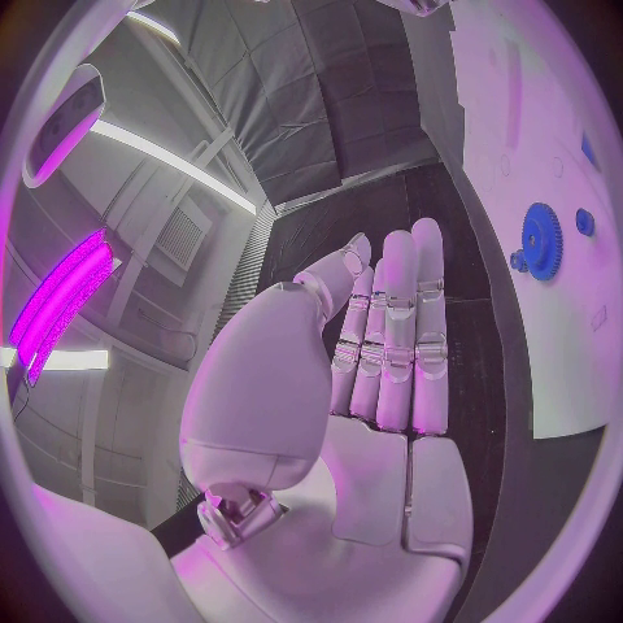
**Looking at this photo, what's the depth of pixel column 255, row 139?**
~93.0 cm.

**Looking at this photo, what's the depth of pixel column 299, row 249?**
~105.9 cm.

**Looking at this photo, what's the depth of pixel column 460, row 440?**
~41.9 cm.

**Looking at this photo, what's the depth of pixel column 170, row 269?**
~162.7 cm.

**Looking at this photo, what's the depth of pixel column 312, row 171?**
~105.9 cm.

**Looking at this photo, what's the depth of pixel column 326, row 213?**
~104.7 cm.

